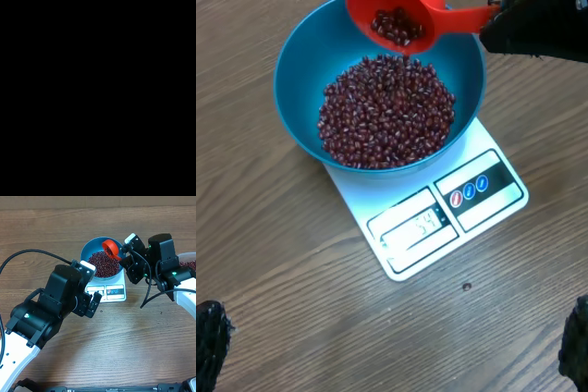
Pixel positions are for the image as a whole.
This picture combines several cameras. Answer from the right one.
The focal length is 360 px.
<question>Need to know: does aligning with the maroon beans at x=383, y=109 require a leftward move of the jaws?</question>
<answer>Yes</answer>
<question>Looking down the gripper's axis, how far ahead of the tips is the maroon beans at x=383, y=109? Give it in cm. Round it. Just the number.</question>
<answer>25</answer>
